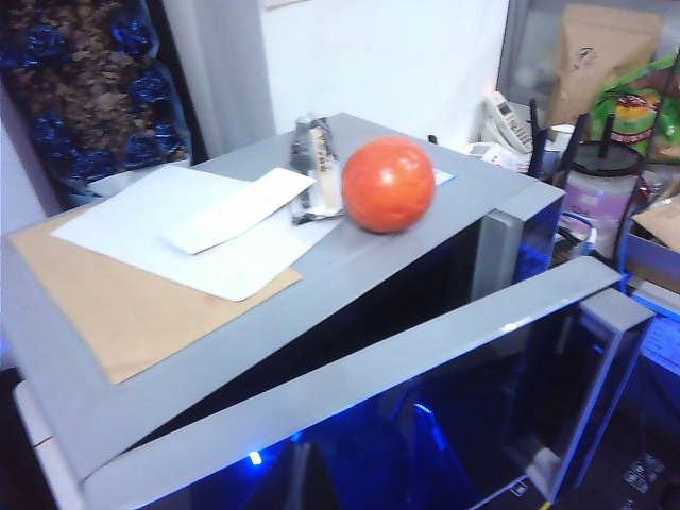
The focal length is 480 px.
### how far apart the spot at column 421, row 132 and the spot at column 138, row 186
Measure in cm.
about 63.7 cm

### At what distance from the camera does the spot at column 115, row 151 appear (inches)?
about 24.6 in

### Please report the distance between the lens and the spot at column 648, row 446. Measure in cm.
about 77.4 cm

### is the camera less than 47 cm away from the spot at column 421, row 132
no

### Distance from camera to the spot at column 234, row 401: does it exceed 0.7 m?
no

